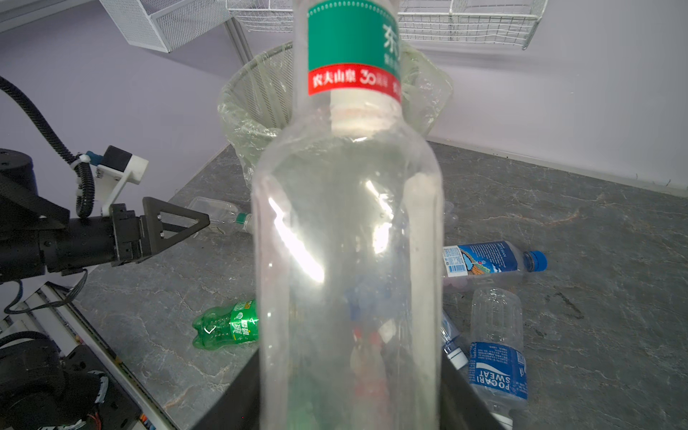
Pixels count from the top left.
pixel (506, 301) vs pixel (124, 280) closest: Pixel (506, 301)
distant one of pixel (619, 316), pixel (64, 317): Pixel (64, 317)
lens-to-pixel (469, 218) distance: 48.9 cm
